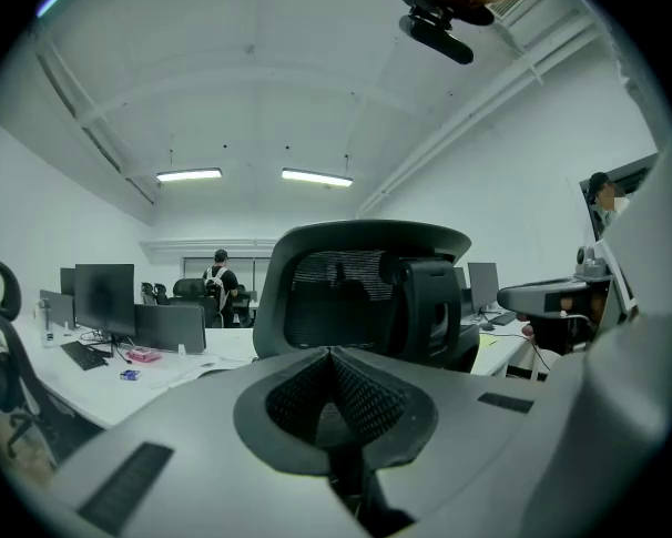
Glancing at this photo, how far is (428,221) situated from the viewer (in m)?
2.52

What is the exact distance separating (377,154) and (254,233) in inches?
121.15

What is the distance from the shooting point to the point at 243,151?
2.39 m

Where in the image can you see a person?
(219, 280)

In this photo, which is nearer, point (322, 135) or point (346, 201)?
point (322, 135)

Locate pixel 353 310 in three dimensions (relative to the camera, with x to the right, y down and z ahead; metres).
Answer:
(0.020, 0.048, 0.193)

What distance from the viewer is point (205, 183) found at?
2914 mm

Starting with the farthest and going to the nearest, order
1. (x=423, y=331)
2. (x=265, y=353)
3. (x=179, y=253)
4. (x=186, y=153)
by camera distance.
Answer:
(x=179, y=253), (x=186, y=153), (x=265, y=353), (x=423, y=331)

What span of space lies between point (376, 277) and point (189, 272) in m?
4.73

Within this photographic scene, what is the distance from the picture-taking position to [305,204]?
12.690 ft

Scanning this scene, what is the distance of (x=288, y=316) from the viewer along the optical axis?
0.19 m

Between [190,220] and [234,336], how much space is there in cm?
369.5

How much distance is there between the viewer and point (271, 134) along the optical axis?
7.148 ft

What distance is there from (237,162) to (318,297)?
12.068ft

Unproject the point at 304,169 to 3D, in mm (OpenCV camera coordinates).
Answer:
(-640, -2065, 3104)

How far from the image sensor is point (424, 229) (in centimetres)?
14.2

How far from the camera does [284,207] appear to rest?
371.6cm

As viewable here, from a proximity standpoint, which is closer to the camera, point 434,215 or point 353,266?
point 353,266
